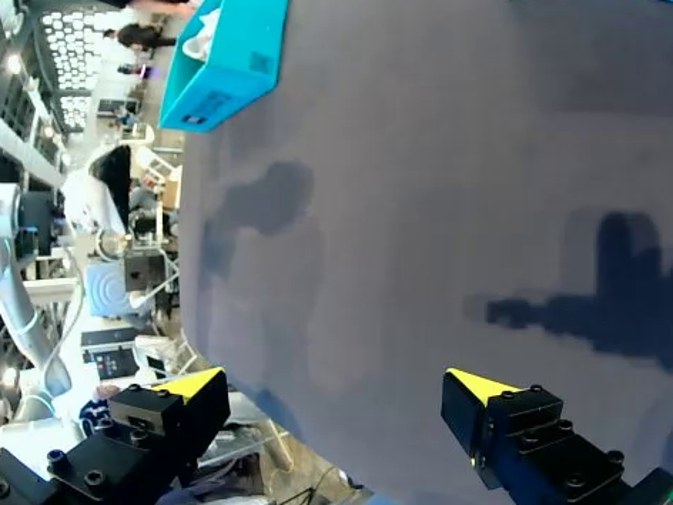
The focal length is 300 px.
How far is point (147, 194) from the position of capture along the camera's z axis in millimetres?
3026

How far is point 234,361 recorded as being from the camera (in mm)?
632

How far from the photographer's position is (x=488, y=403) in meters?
0.071

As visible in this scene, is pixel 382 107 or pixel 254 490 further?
pixel 254 490

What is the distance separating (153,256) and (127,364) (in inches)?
129.15

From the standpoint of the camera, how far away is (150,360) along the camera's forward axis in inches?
124.30

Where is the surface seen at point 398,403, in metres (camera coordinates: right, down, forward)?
(0.074, 0.177, 0.318)

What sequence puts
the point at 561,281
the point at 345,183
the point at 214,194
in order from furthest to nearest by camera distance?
the point at 214,194, the point at 345,183, the point at 561,281

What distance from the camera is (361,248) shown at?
0.356m

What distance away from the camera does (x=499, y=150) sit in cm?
23.3

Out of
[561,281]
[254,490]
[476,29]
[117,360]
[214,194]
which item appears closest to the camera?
[561,281]

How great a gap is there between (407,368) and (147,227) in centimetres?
388.3

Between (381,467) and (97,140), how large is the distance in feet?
28.487

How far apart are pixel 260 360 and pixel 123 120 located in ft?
27.612

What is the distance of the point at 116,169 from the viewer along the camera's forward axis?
0.261 metres

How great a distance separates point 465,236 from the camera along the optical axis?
0.263 metres

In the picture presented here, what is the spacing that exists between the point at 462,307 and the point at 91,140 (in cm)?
865.2

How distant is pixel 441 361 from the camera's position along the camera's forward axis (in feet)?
0.924

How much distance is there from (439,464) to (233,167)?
2.095 ft

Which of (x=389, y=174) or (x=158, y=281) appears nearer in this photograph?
(x=389, y=174)

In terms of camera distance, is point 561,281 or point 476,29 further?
point 476,29

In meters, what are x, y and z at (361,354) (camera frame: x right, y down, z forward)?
(0.031, 0.127, 0.358)

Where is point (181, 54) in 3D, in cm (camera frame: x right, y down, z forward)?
(-43.7, -56.7, 63.3)
